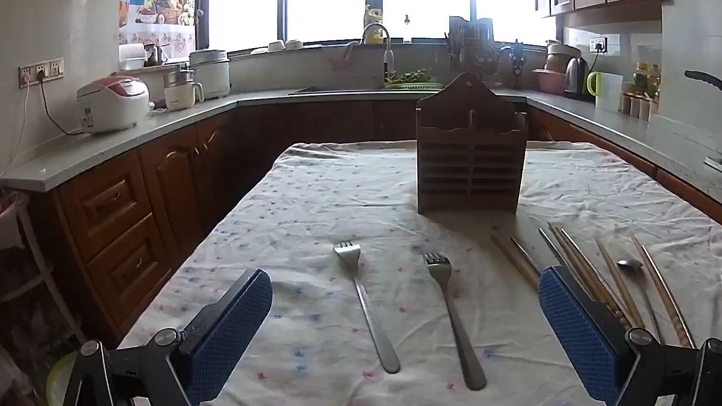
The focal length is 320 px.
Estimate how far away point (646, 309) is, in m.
0.23
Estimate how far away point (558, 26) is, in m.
1.98
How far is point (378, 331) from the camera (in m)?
0.24
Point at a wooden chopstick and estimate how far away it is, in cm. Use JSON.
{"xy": [647, 261], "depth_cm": 29.9}
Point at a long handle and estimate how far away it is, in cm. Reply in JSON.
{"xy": [382, 344], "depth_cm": 22.8}
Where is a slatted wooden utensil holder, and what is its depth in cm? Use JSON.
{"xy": [469, 133], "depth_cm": 40.7}
